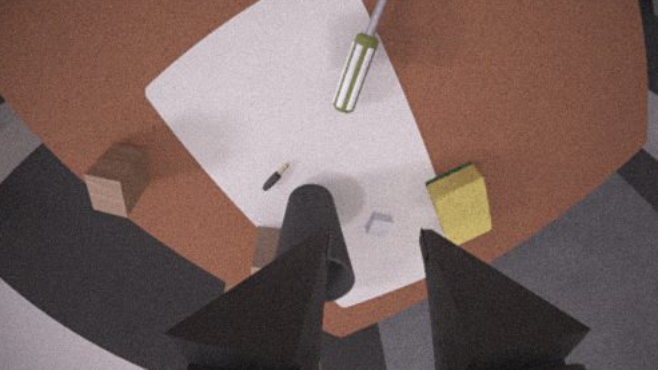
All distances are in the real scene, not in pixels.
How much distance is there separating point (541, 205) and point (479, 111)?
223mm

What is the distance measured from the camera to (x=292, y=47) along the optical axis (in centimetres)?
24.1

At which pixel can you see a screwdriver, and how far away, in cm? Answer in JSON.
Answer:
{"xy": [362, 54], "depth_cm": 22.7}

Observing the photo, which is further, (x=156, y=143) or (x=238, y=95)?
(x=156, y=143)

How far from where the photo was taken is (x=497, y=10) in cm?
21.7

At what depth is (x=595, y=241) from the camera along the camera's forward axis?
0.45m

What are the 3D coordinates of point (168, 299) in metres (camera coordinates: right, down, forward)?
(-1.274, 0.881, 1.950)

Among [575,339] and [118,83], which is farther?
[118,83]

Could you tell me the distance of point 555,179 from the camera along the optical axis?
34.6cm

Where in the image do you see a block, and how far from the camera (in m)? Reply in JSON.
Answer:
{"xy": [378, 225], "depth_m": 0.353}

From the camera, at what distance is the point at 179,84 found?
0.25 metres

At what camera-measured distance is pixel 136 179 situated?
0.908 ft

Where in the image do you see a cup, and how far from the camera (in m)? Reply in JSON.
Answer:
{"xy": [307, 219], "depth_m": 0.271}

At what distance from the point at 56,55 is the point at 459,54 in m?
0.44

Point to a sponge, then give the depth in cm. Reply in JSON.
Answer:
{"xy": [461, 203], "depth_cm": 31.1}

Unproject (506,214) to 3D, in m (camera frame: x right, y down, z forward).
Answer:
(0.264, 0.044, 0.380)

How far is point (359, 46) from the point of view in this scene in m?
0.22

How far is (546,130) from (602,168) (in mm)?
192

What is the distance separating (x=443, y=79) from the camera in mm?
262

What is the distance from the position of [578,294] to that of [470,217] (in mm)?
406

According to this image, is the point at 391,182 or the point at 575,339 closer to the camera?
the point at 575,339

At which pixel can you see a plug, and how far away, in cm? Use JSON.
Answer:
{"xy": [274, 178], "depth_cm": 31.1}
